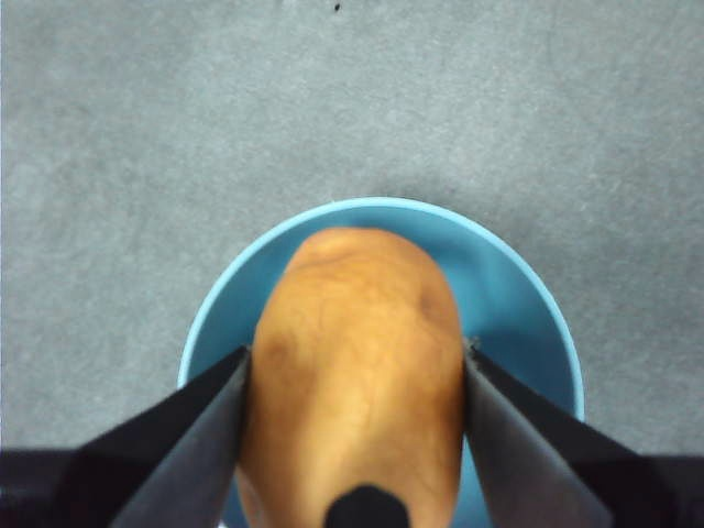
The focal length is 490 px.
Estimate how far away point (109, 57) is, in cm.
23.3
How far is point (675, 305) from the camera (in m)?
0.210
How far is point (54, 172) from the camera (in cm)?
22.3
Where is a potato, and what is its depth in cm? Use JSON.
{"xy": [355, 391], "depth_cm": 9.3}
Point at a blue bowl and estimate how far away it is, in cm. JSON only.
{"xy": [507, 305], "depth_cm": 16.7}
